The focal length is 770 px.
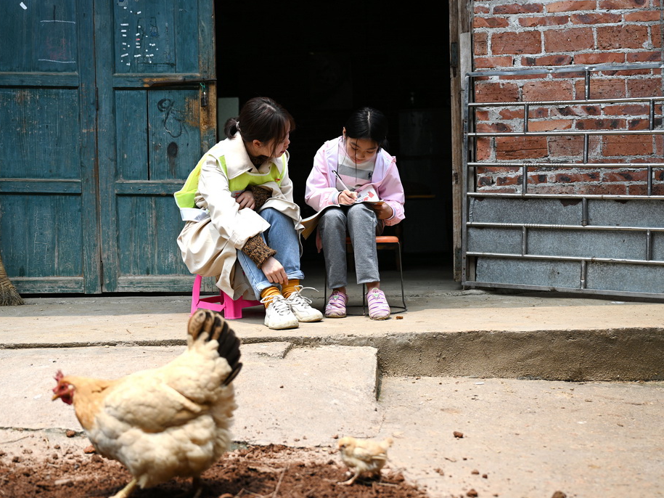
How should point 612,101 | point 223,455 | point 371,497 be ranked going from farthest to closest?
point 612,101
point 223,455
point 371,497

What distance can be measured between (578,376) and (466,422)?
1.03 meters

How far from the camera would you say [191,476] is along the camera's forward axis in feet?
7.59

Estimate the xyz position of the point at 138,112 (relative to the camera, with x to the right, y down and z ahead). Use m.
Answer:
(-1.35, -0.95, 5.37)

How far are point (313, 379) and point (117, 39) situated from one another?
3.16 m

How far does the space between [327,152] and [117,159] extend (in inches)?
65.9

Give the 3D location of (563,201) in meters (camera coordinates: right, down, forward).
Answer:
(1.48, -0.30, 4.95)

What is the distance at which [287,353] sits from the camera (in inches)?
144

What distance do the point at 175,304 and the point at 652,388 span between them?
295 centimetres

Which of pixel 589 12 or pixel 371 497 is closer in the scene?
pixel 371 497

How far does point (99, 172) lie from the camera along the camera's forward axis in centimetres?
539

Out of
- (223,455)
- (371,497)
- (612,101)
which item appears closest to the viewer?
(371,497)

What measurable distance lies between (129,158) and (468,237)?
7.89ft

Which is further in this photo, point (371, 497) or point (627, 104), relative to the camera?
point (627, 104)

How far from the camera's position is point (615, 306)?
4.57 meters

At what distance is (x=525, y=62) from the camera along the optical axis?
5196mm

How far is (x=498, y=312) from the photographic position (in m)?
4.43

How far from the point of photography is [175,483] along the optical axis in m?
2.50

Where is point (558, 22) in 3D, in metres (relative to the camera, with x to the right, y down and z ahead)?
(1.50, -1.50, 5.15)

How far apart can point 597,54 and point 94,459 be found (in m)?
4.08

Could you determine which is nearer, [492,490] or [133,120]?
[492,490]

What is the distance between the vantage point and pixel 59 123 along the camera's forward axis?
5363 mm

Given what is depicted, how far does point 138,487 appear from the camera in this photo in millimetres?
2398
